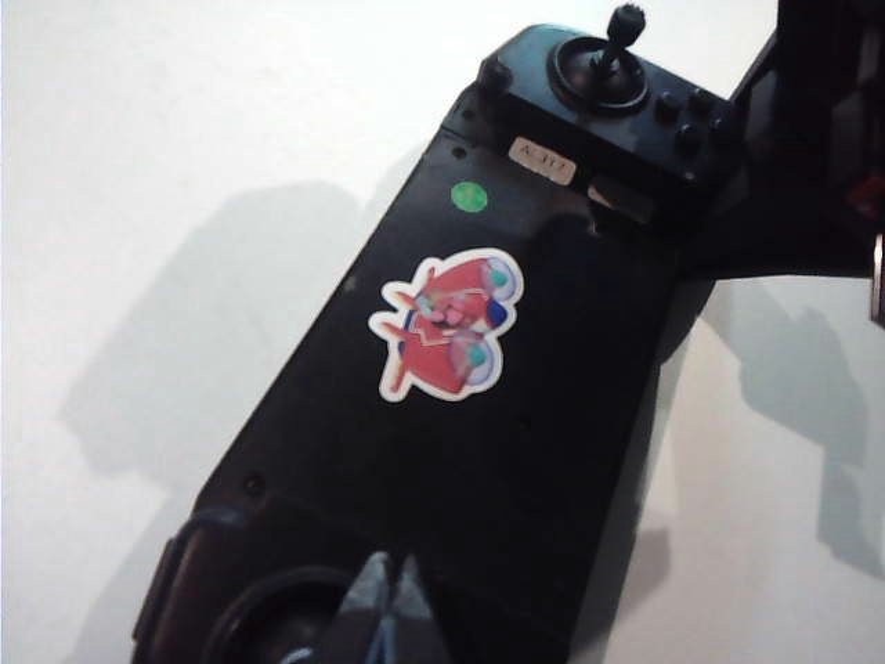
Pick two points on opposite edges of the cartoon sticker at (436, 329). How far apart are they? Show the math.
Real span ≈ 3.4 cm
Edge pixels: (382, 338), (514, 317)
Span in pixels = √((514 - 382)² + (338 - 317)²) = 134 px
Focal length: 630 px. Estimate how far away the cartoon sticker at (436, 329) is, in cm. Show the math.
Distance = focal length · real span / span in pixels = 630 · 3.4 / 134 = 16.0 cm
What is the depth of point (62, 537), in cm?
13.6
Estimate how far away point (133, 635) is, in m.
0.11
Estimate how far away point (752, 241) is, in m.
0.16
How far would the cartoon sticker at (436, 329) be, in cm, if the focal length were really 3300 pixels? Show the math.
Distance = focal length · real span / span in pixels = 3300 · 3.4 / 134 = 83.7 cm
